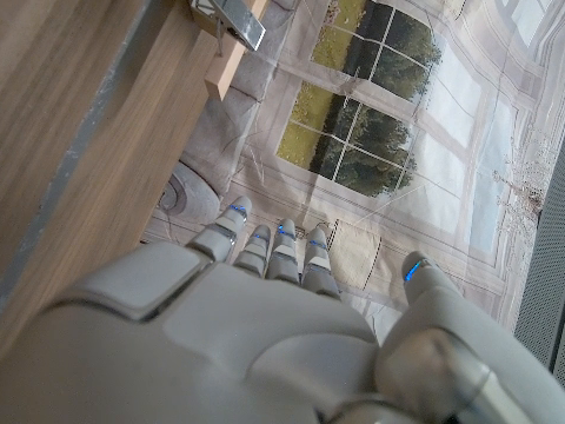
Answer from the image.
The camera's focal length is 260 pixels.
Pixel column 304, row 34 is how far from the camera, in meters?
0.534 m
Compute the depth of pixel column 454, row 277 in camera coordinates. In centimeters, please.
53.6 cm
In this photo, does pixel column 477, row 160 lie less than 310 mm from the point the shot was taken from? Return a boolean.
false
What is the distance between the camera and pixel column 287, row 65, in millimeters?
531 mm
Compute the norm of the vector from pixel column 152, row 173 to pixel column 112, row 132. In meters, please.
0.138 m
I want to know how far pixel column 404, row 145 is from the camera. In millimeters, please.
519 mm
